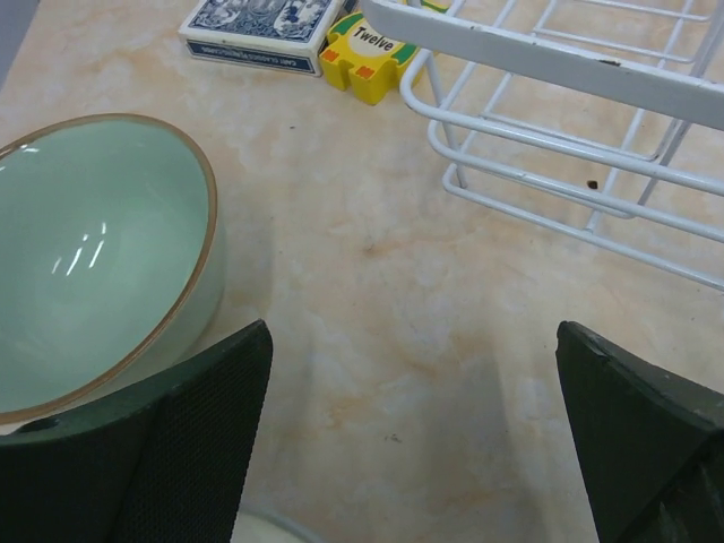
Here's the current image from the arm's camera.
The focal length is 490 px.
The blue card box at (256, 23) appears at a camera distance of 29 centimeters.
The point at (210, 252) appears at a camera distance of 17 centimeters.
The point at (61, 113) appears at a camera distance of 31 centimeters.
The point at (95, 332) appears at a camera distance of 21 centimeters.
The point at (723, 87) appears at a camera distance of 9 centimeters.
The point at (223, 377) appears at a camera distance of 11 centimeters.
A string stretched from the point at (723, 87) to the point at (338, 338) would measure 16 centimeters.
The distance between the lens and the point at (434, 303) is 20 centimeters.
